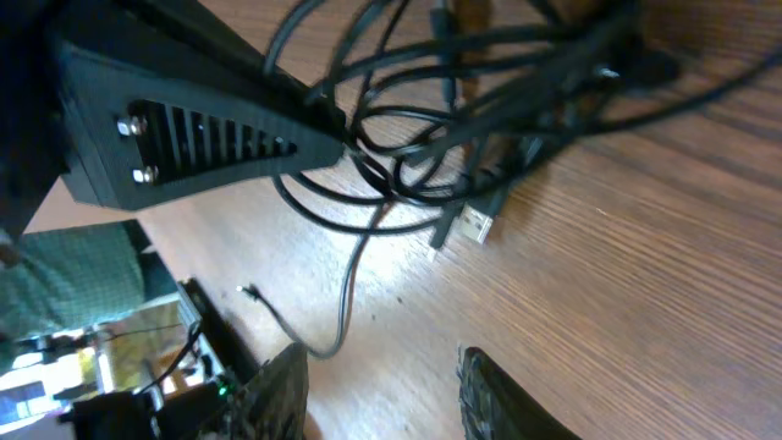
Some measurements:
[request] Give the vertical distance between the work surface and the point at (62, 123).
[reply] 14.1 cm.
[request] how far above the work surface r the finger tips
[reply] 9.3 cm.
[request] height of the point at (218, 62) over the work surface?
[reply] 10.3 cm.
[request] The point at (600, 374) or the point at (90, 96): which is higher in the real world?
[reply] The point at (90, 96).
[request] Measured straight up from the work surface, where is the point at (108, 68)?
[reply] 13.2 cm.
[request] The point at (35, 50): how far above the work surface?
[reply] 14.4 cm.
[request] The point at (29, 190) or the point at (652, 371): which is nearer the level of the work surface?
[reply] The point at (652, 371).
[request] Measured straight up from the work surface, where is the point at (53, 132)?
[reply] 14.3 cm.
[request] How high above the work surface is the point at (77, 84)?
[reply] 13.8 cm.
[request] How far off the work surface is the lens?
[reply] 15.0 cm.
